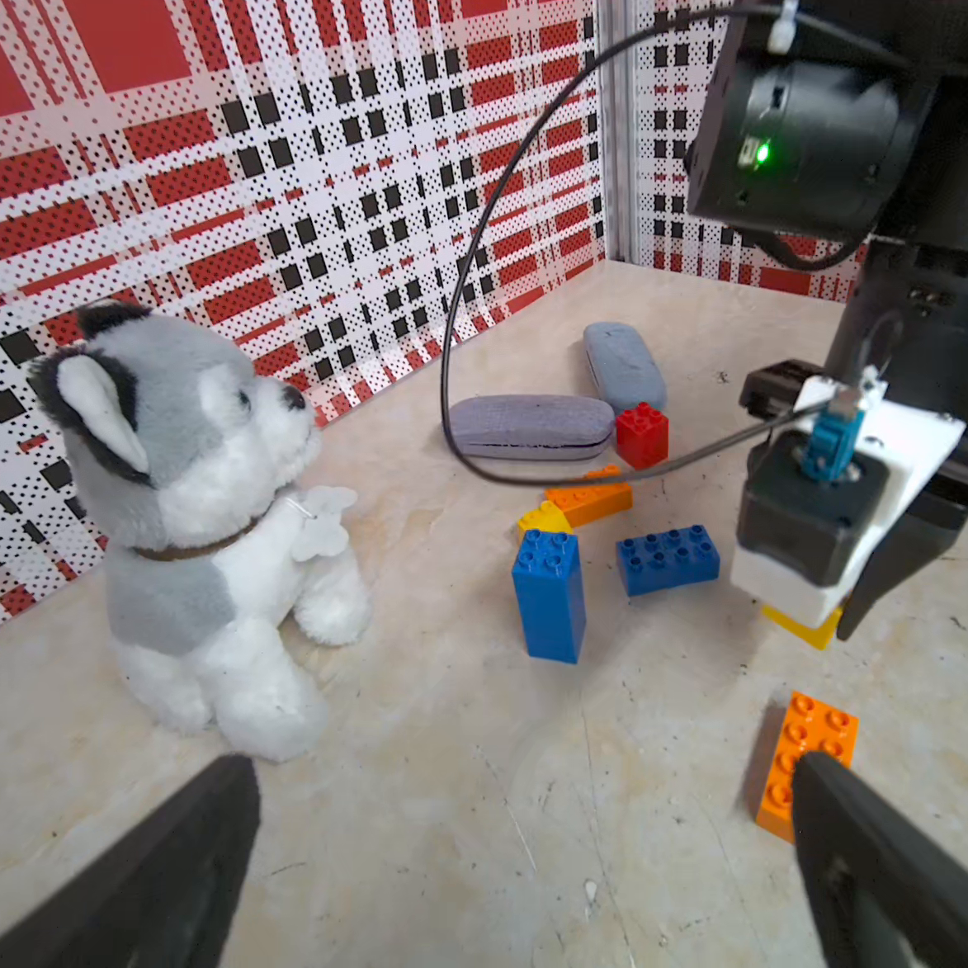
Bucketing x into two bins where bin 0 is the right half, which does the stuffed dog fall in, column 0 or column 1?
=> Column 1.
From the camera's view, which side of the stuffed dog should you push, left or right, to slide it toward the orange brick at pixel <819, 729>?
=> Left.
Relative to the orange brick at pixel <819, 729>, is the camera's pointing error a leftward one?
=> Yes.
